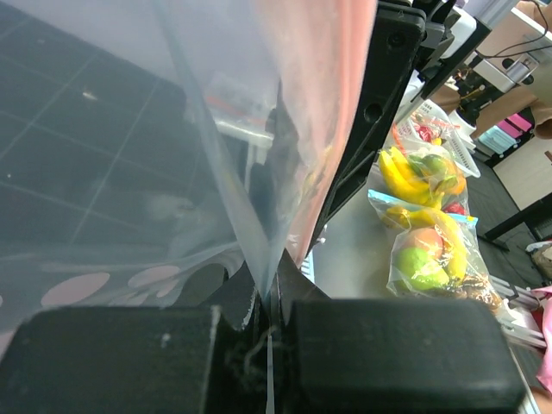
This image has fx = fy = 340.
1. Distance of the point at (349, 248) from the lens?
60.5 cm
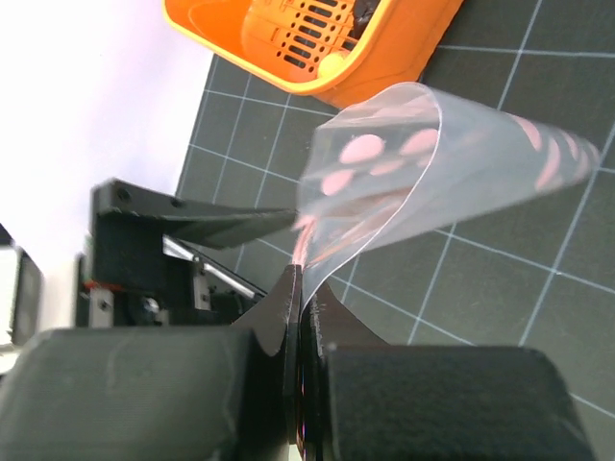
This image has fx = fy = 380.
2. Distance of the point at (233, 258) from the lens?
64.9 cm
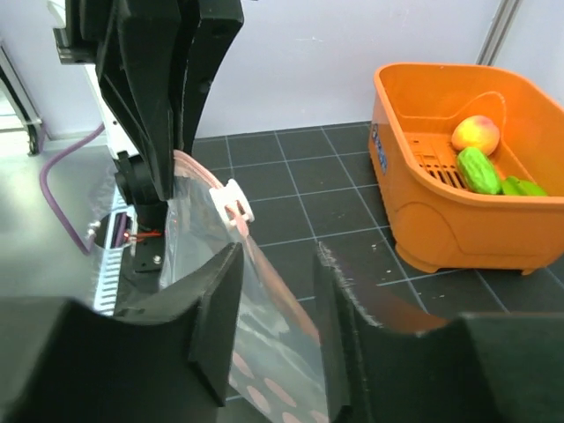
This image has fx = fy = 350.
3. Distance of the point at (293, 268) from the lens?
50.6 cm
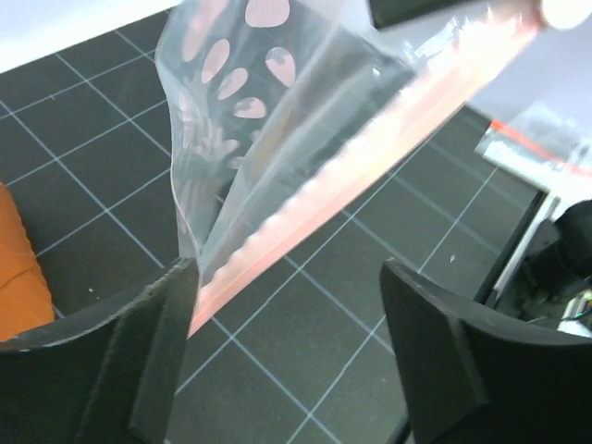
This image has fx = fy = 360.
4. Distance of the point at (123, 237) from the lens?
41.9 cm
